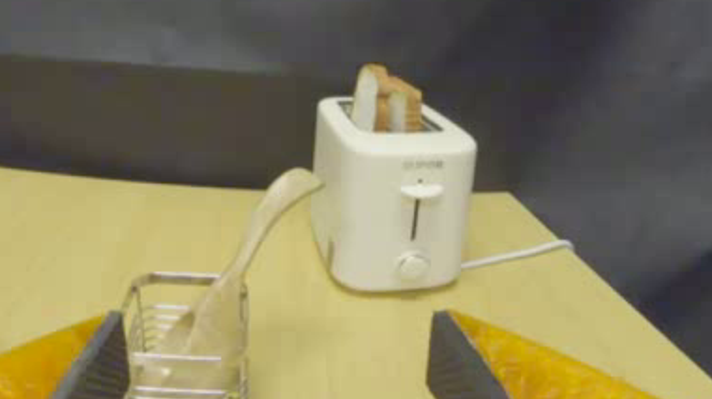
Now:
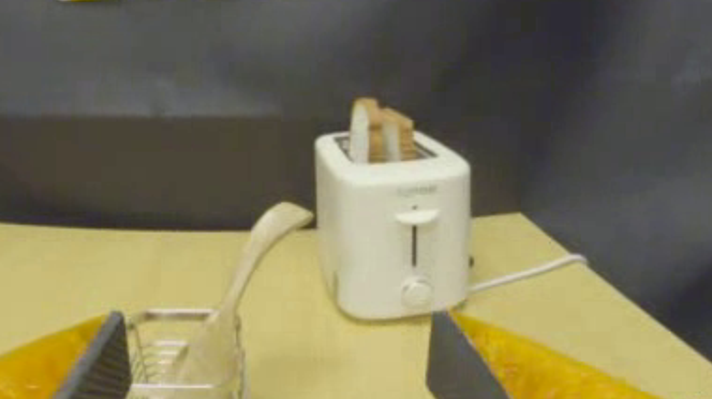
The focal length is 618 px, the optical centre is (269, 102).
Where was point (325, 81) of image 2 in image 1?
[331, 43]
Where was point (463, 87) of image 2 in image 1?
[470, 62]
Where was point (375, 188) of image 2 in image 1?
[382, 158]
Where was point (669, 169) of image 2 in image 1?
[661, 163]
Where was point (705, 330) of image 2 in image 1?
[680, 328]
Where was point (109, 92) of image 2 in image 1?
[110, 40]
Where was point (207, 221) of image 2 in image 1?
[200, 176]
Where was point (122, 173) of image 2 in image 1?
[115, 123]
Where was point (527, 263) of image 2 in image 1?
[516, 244]
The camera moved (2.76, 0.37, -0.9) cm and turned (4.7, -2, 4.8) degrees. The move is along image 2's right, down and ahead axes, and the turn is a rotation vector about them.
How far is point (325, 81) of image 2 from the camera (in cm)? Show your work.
Match in image 1: (331, 43)
Lens distortion: too large to triangulate
Depth by eye ≈ 70.7 cm
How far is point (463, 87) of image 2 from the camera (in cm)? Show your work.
Match in image 1: (470, 62)
Lens distortion: small
Corrected for the turn = (470, 62) rotated by (-4.7, 2, -4.8) degrees = (491, 95)
Parallax in x = 491 − 463 = 28 px
Pixels from centre = 491 − 269 = 222 px
Depth = (focal length × move right − pixels from centre × move ahead) ÷ parallax = (618 × 2.76 − 222 × (-0.9)) ÷ 28 = (1705.68 − (-199.8)) ÷ 28 = 1905.48 ÷ 28 = 68.1 cm
